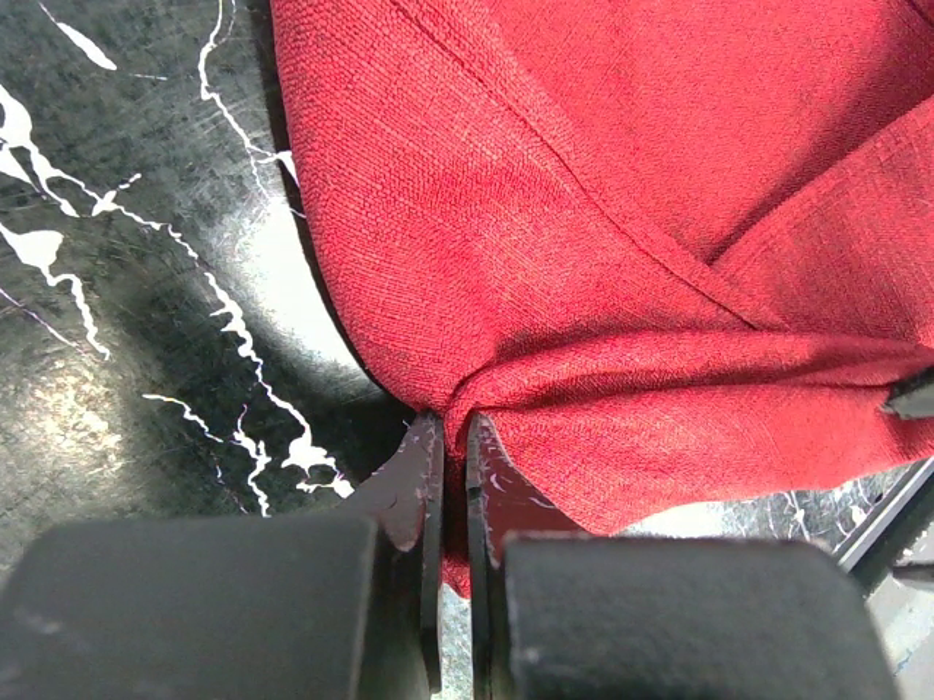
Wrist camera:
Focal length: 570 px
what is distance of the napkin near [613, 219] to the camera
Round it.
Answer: ~6in
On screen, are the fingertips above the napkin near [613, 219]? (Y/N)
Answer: N
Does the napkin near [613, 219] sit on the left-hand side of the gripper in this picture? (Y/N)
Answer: N
